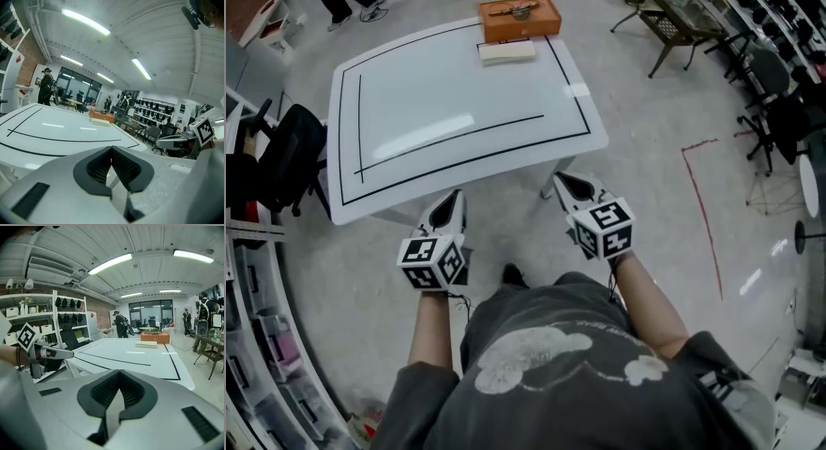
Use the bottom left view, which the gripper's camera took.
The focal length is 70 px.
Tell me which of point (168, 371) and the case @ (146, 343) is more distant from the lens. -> The case @ (146, 343).
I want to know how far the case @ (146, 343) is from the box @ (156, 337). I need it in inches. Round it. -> 5 inches.
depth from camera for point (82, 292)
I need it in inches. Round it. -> 96 inches.
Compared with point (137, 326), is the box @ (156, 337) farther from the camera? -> No.
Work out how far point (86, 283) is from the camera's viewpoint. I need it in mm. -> 2348 millimeters.
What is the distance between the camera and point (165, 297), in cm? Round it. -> 341 centimeters.
